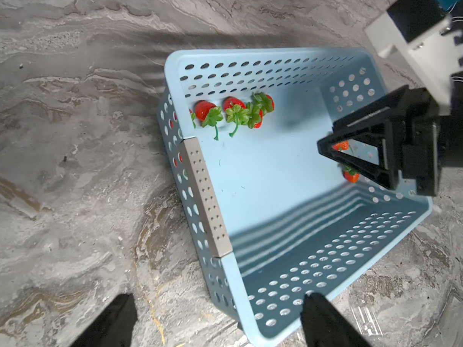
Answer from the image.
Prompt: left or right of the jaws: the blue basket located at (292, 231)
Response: Right, judging by the image.

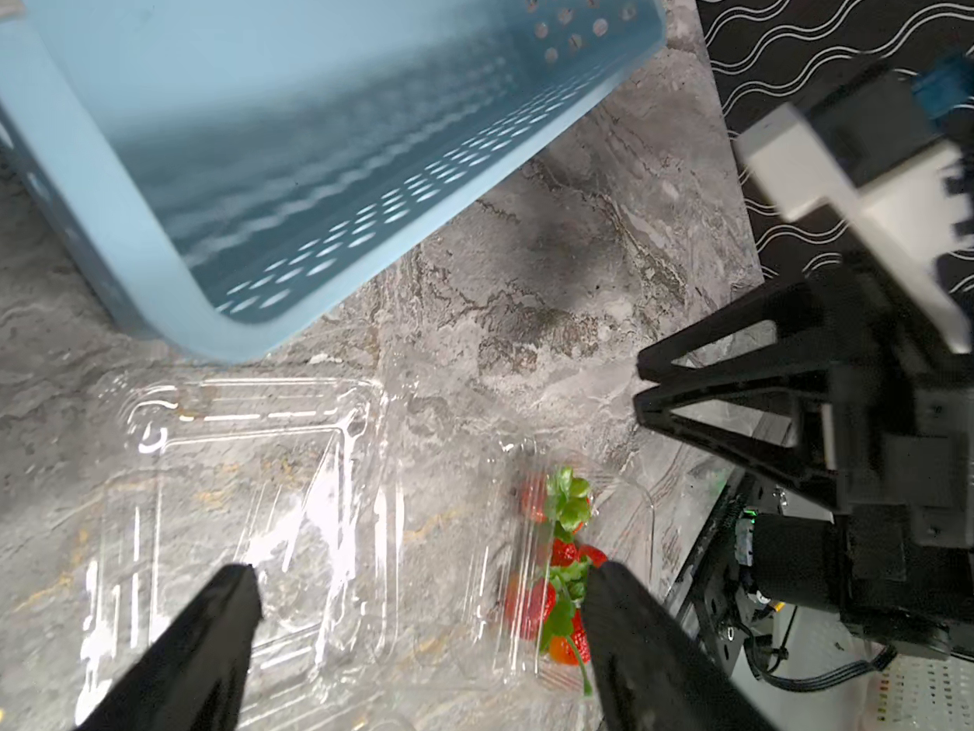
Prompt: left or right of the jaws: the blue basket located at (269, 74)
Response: Left, judging by the image.

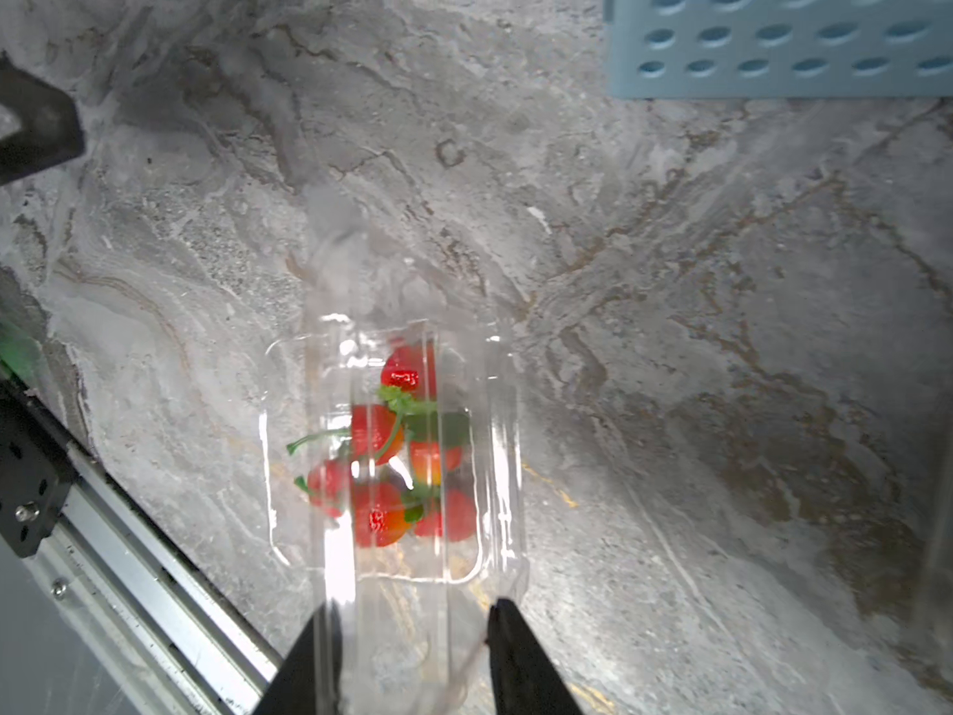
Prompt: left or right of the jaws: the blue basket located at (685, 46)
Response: Right, judging by the image.

